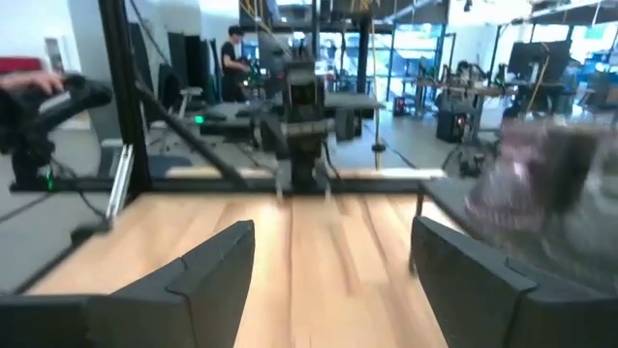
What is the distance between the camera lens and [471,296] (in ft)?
0.242

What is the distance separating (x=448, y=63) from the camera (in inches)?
203.90

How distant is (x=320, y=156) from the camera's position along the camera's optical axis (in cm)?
71.6

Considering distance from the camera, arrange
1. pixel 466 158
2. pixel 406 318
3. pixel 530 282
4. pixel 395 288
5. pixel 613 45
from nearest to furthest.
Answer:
pixel 530 282
pixel 406 318
pixel 395 288
pixel 466 158
pixel 613 45

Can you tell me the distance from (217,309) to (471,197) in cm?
33.7

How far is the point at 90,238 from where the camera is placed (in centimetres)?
51.3

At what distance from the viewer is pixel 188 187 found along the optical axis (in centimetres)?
70.2

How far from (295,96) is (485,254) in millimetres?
470

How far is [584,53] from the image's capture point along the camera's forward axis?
15.661 feet

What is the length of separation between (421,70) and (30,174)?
5579mm

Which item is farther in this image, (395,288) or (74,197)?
(74,197)

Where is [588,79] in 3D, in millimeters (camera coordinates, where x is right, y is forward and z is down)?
(4318, 4854, -1450)

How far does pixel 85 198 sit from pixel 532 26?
6108 mm

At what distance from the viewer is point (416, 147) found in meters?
4.561

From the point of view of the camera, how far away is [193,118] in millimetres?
1256

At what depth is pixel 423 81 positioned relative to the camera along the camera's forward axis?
17.660ft

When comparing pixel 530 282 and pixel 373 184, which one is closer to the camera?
pixel 530 282

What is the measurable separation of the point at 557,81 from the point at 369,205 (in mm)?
4447

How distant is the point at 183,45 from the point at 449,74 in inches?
165.76

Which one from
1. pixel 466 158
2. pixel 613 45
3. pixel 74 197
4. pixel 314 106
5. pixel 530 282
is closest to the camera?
pixel 530 282

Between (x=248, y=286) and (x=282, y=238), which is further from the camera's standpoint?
(x=282, y=238)

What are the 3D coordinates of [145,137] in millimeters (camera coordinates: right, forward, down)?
(-369, 706, -83)

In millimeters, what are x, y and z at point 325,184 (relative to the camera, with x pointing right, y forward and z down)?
(38, 717, 25)
